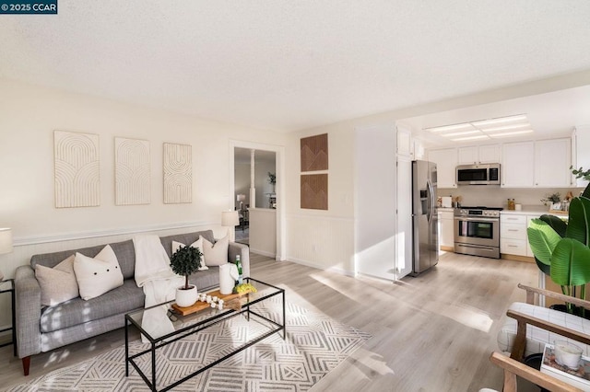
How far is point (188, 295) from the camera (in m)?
2.32
